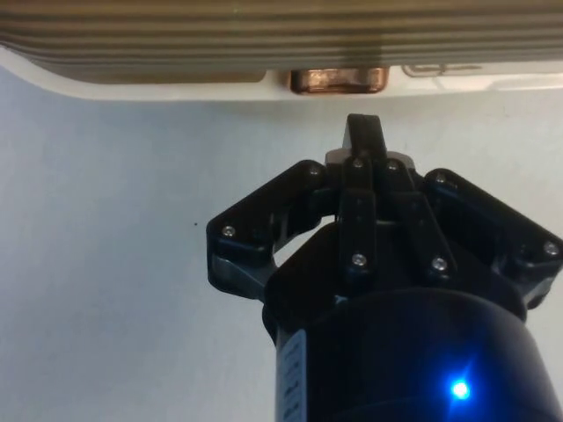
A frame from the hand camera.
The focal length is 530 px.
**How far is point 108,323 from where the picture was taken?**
approx. 0.467 m

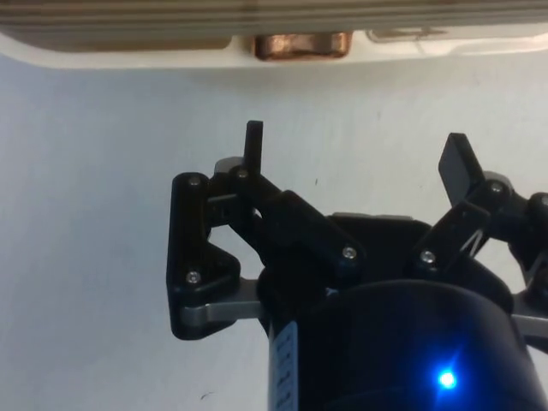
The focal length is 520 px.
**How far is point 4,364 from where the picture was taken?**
approx. 0.503 m

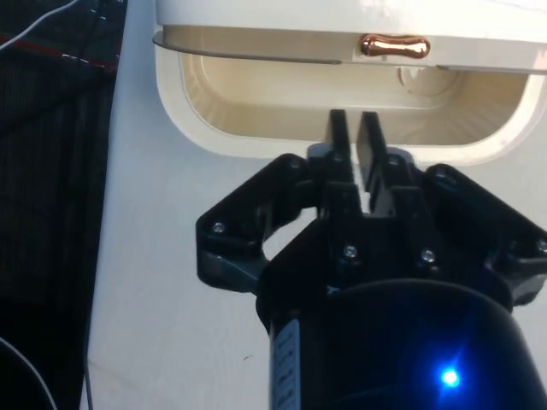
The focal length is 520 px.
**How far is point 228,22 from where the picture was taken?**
approx. 0.320 m

